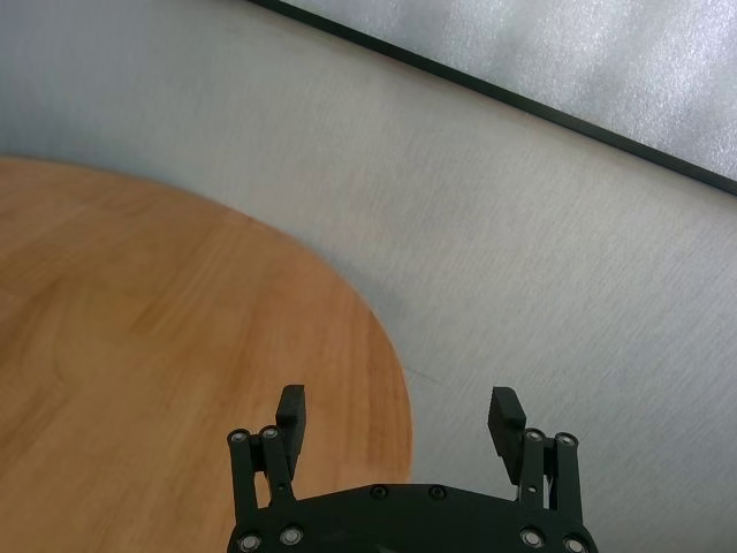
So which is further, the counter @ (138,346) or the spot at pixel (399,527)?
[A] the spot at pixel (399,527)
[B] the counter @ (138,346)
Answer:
B
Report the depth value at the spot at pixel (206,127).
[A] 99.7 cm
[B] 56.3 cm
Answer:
B
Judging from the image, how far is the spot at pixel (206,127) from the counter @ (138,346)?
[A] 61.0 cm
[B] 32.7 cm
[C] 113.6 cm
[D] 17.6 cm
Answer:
B
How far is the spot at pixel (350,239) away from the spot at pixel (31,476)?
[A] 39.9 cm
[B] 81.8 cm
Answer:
A
